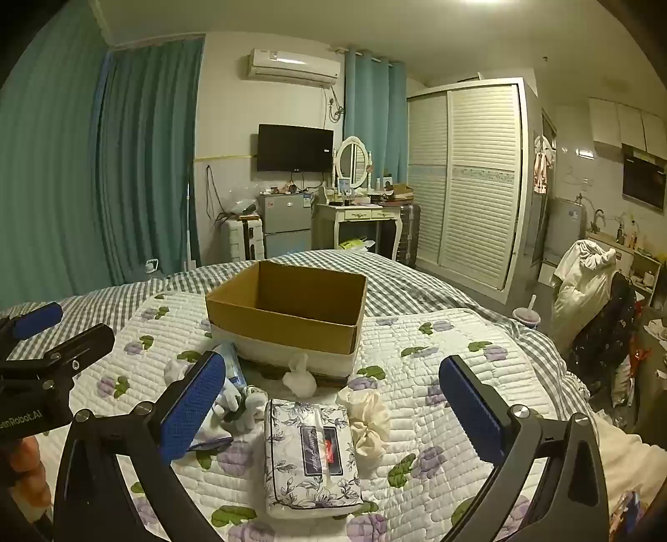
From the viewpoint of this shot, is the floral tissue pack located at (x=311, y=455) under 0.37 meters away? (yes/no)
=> yes
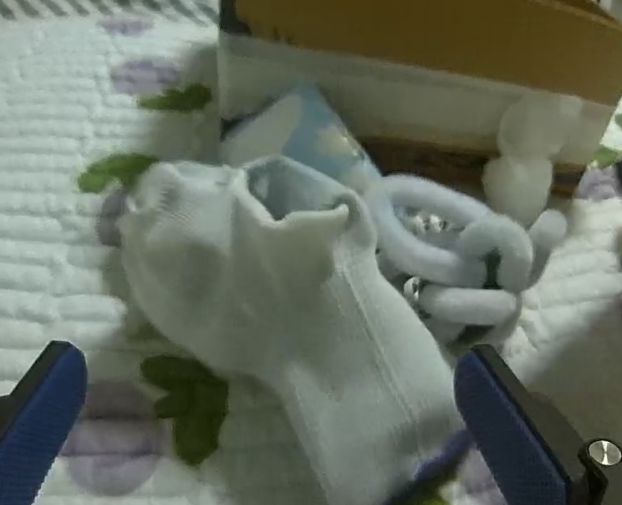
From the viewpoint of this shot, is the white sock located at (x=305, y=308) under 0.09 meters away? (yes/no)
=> no
